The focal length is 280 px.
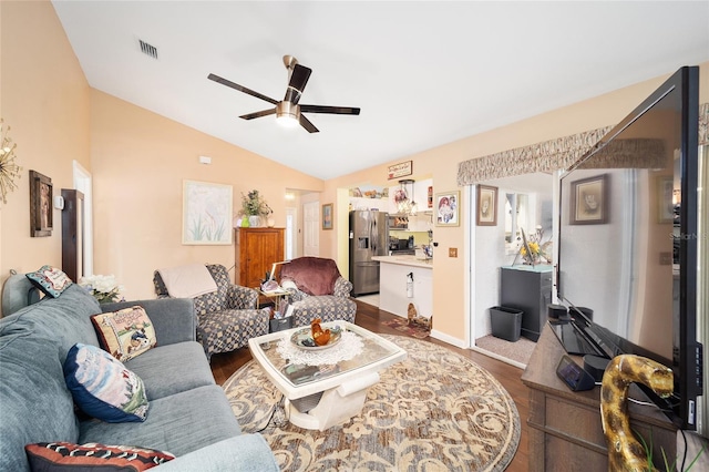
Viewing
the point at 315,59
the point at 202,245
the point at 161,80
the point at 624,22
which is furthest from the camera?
the point at 202,245

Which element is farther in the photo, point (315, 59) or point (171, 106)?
point (171, 106)

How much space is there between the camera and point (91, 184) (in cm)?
354

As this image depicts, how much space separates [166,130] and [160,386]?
387 centimetres

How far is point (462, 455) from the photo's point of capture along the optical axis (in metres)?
1.57

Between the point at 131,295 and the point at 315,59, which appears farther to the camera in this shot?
the point at 131,295

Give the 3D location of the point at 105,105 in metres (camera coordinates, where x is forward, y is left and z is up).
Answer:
(3.64, 3.24, 1.69)

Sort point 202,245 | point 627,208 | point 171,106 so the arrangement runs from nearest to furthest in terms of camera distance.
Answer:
point 627,208, point 171,106, point 202,245

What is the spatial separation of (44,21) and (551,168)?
3.97 metres

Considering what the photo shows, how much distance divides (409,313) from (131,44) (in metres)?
4.16

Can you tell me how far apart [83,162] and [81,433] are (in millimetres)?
3258

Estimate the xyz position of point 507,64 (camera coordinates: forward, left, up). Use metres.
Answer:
(1.95, -1.07, 1.19)

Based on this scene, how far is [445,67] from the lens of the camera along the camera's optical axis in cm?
208

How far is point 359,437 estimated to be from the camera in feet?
5.62

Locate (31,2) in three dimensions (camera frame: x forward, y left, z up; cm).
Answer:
(177, 204, 147)

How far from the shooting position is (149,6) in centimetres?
200

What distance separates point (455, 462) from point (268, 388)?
56.6 inches

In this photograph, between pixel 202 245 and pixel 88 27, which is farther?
pixel 202 245

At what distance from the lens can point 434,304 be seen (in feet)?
11.3

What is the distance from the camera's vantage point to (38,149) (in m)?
1.85

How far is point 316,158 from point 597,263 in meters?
4.02

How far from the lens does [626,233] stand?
101 cm

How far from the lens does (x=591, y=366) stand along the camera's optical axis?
1.06 m
